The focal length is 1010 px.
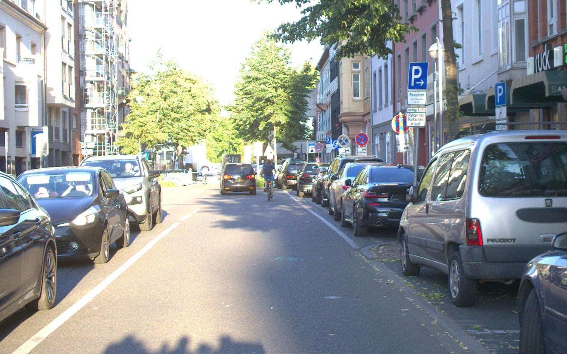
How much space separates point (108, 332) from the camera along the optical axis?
9013mm

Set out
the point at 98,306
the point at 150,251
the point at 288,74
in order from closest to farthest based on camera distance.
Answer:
the point at 98,306, the point at 150,251, the point at 288,74

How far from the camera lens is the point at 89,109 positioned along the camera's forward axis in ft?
256

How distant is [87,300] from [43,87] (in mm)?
48579

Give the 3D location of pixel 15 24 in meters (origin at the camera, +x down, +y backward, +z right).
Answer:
(-8.02, -55.00, -14.46)

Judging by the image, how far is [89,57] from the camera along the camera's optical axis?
256ft

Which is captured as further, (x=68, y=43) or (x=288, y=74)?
(x=288, y=74)

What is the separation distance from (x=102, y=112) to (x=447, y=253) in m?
69.6

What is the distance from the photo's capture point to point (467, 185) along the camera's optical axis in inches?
400

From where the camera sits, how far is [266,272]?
45.5ft

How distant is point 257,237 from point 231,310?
9526 mm

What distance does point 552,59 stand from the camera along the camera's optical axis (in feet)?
72.5

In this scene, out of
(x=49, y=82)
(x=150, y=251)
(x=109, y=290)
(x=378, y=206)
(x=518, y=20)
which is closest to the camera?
(x=109, y=290)

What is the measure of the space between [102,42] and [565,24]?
60.7 metres

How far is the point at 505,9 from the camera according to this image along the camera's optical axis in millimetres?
27720

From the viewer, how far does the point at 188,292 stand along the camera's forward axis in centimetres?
1174

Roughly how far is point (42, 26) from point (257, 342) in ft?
182

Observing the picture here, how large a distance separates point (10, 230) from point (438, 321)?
4210mm

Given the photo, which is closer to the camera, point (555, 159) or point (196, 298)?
point (555, 159)

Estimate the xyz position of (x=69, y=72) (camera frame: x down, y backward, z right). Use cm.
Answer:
(-649, -6550, -1374)

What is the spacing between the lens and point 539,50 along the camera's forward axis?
23.7 m

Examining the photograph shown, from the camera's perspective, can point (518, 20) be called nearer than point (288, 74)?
Yes

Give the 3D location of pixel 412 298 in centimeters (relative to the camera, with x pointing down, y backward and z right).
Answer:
(140, -1139, 148)
